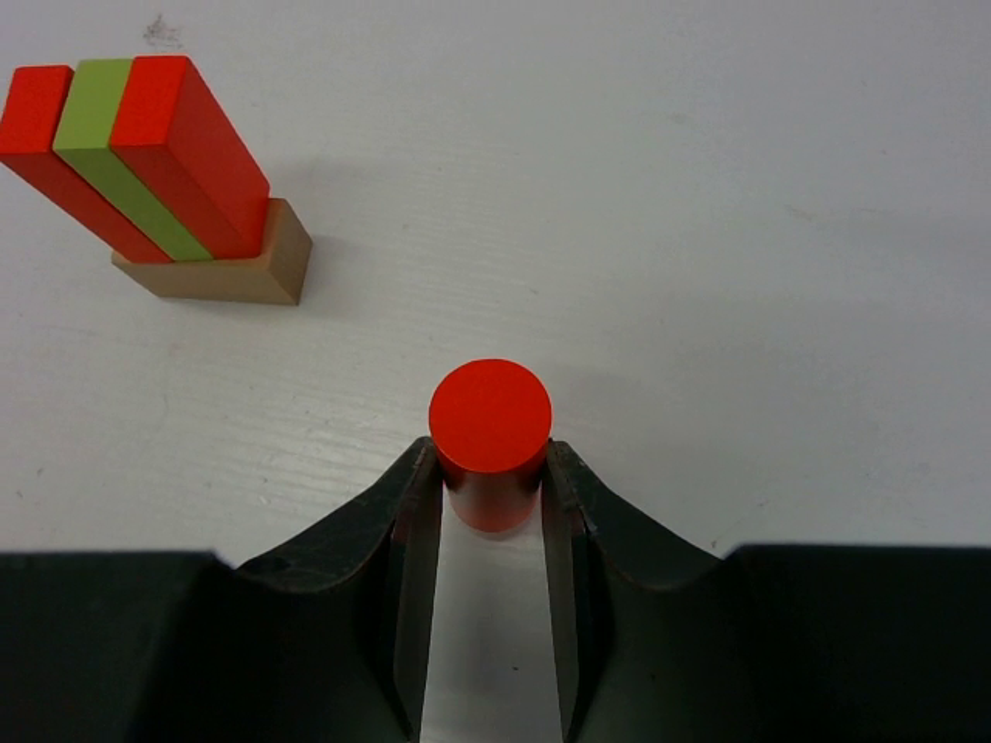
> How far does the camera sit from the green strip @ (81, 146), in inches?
around 5.2 in
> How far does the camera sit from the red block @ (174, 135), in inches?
around 5.2 in
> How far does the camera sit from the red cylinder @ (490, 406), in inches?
around 4.7 in
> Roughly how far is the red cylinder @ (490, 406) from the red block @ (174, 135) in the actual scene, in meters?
around 0.092 m
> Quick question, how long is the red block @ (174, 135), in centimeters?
around 5.2 cm
